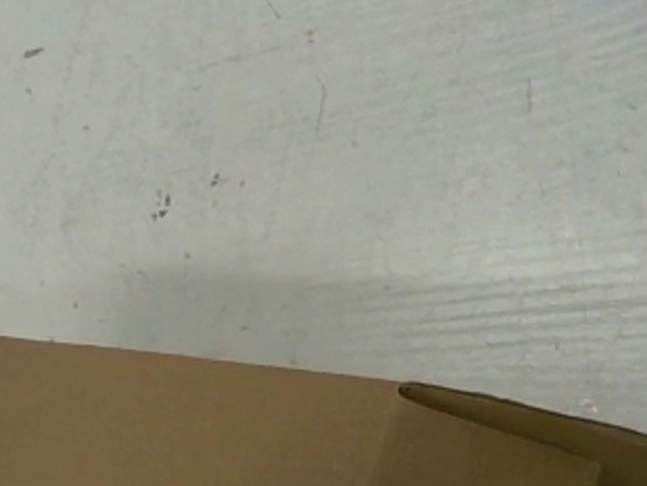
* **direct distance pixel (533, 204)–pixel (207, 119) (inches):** 4.6
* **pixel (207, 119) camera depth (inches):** 11.8
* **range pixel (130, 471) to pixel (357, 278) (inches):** 4.1
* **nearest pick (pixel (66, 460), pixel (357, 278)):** pixel (66, 460)
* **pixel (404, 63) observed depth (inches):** 10.3
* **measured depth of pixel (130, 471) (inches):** 6.9
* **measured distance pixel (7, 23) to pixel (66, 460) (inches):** 9.6
